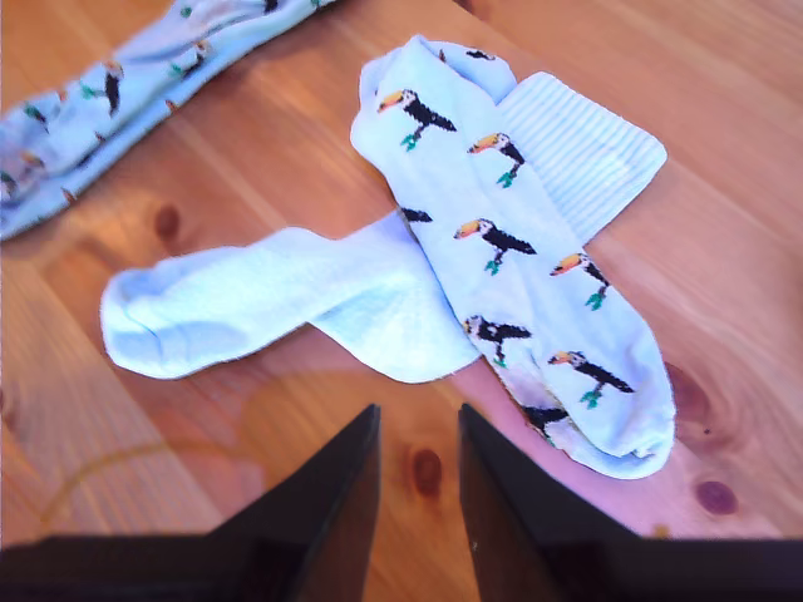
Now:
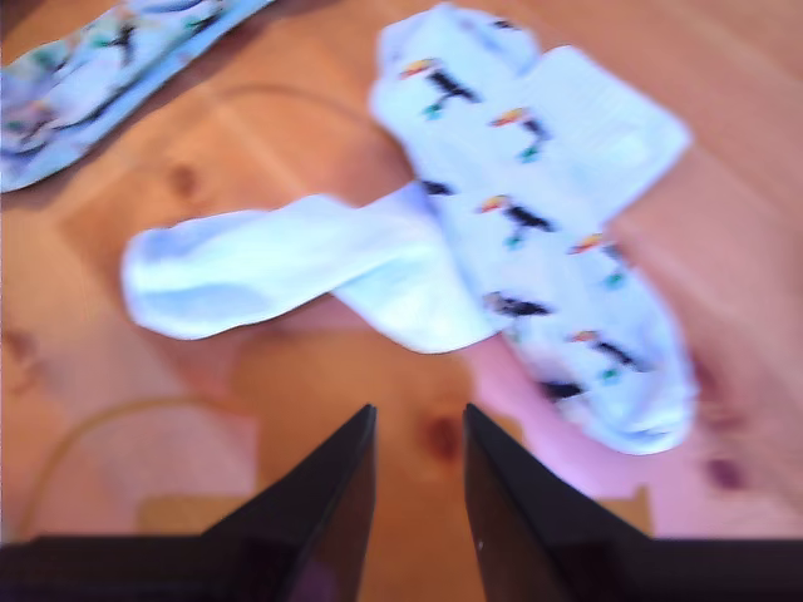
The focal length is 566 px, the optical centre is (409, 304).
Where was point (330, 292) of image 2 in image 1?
[310, 323]
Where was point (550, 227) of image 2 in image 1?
[529, 249]
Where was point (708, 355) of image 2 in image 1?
[695, 373]
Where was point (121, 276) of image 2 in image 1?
[101, 319]
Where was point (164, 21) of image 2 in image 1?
[152, 70]
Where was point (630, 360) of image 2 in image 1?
[616, 380]
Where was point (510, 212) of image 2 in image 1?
[488, 236]
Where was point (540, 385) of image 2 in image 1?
[525, 410]
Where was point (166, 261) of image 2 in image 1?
[144, 300]
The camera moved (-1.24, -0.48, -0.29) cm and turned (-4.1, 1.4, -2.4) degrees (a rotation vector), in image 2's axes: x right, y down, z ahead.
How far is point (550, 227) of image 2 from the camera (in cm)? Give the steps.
Match in image 1: (529, 249)
Lens distortion: small
Corrected for the turn = (529, 249) rotated by (4.1, -1.4, 2.4) degrees = (519, 213)
Shift in x = 519 − 550 = -31 px
Pixels from centre = 519 − 409 = 110 px
Depth = (focal length × move right − pixels from centre × move ahead) / shift = (566 × (-1.24) − 110 × (-0.29)) / (-31) = (-701.84 − (-31.9)) / (-31) = -669.94 / (-31) = 21.6 cm
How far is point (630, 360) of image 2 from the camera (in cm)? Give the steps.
Match in image 1: (616, 380)
Lens distortion: small
Corrected for the turn = (616, 380) rotated by (4.1, -1.4, 2.4) degrees = (597, 347)
Shift in x = 597 − 630 = -33 px
Pixels from centre = 597 − 409 = 188 px
Depth = (focal length × move right − pixels from centre × move ahead) / shift = (566 × (-1.24) − 188 × (-0.29)) / (-33) = (-701.84 − (-54.52)) / (-33) = -647.32 / (-33) = 19.6 cm
